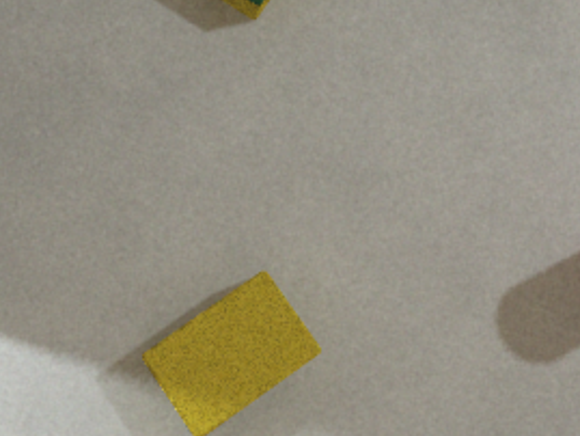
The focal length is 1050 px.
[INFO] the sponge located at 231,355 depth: 73.2 centimetres
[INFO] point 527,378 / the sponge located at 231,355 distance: 21.7 centimetres
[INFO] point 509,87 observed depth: 82.7 centimetres
